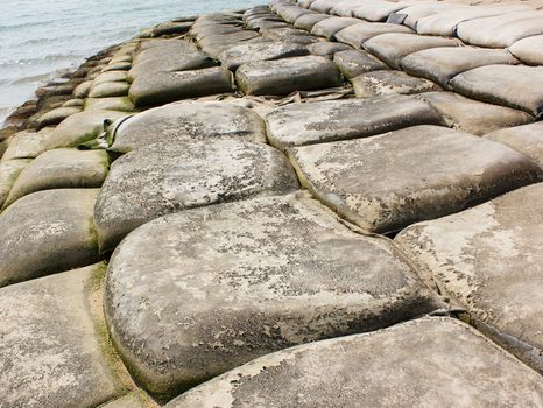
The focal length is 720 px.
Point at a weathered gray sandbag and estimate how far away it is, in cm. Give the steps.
Position in the image: (247, 288)
Edges: (107, 309), (406, 265)
Apparent span = √((406 - 107)² + (309 - 265)²) = 302 px
True span ≈ 130.0 cm
Depth = focal length · true span / apparent span = 720 · 130.0 / 302 = 309.9 cm
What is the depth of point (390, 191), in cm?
365.6
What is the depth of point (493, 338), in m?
2.812
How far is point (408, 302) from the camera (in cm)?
297.3
